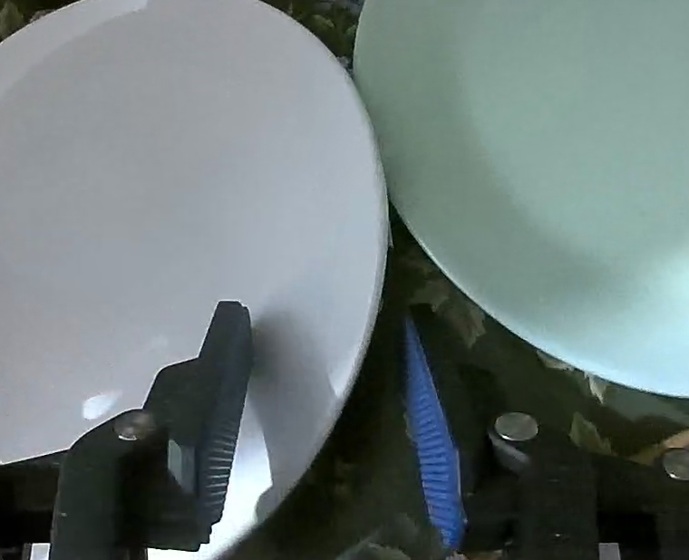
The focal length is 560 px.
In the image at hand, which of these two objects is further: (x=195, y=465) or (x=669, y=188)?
(x=669, y=188)

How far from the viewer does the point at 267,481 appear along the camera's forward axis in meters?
0.11

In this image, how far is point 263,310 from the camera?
128 millimetres

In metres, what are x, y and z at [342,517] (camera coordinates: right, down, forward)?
(0.000, 0.054, 0.119)

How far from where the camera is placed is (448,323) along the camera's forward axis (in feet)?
0.43

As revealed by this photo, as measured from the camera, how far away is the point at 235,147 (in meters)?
0.15

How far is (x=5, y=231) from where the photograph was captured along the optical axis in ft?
0.54

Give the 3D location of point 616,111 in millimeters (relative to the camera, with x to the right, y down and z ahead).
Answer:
(77, -45, 139)

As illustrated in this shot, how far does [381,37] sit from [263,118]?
0.04 metres

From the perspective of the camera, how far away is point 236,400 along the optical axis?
9.8 centimetres

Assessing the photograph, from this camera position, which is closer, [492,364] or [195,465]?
[195,465]

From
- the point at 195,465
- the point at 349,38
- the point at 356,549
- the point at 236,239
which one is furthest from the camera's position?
the point at 349,38

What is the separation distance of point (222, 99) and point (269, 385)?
84 millimetres

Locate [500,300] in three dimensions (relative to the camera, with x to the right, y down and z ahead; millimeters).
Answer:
(34, 5, 120)

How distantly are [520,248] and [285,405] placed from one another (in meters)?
0.07

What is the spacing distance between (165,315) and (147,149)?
0.05 metres

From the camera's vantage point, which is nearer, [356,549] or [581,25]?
[356,549]

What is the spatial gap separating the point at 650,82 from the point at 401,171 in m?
0.08

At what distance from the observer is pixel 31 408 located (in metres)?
0.14

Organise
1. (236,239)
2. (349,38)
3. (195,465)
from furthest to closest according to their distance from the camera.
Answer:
(349,38) > (236,239) > (195,465)

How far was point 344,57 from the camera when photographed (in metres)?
0.16

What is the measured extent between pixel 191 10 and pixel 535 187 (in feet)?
0.39

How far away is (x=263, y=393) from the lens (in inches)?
4.61
